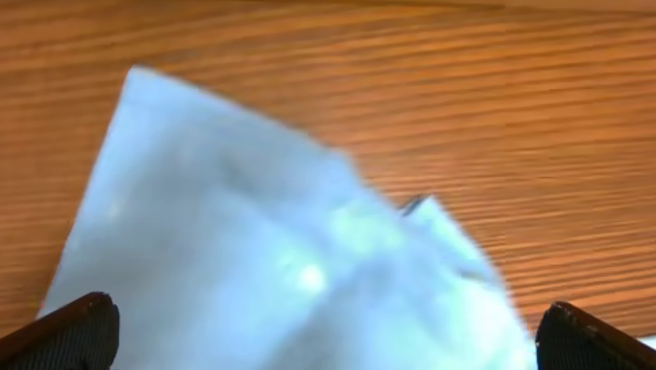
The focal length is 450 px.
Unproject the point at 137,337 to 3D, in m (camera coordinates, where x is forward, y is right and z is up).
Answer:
(0.179, -0.076, -0.060)

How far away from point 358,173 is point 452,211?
0.049 meters

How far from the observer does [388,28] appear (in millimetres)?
225

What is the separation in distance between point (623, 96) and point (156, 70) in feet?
0.817

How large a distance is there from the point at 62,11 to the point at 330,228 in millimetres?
155

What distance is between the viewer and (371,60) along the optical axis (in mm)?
220

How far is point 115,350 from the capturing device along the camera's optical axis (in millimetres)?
98

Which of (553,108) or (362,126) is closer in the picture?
(362,126)

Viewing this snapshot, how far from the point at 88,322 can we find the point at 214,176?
0.375 ft

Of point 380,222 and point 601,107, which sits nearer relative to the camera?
point 380,222

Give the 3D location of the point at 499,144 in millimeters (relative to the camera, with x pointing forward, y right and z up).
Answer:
(225, 87, 21)

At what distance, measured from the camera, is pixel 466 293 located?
0.207 meters

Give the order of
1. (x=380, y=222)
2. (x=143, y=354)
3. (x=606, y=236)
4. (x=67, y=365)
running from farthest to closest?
(x=606, y=236), (x=380, y=222), (x=143, y=354), (x=67, y=365)

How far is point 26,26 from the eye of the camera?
0.192 m

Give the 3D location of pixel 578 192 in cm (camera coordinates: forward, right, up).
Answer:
(22.8, 13.0, -0.4)

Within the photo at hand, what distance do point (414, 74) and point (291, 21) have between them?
67 mm

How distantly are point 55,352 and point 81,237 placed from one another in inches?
4.68

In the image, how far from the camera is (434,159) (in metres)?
0.217

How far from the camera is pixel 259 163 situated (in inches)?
7.91

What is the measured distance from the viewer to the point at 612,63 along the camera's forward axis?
0.248 metres

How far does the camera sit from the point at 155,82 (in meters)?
0.198

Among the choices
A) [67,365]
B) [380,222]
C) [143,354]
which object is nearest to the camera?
[67,365]

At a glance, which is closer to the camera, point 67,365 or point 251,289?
point 67,365
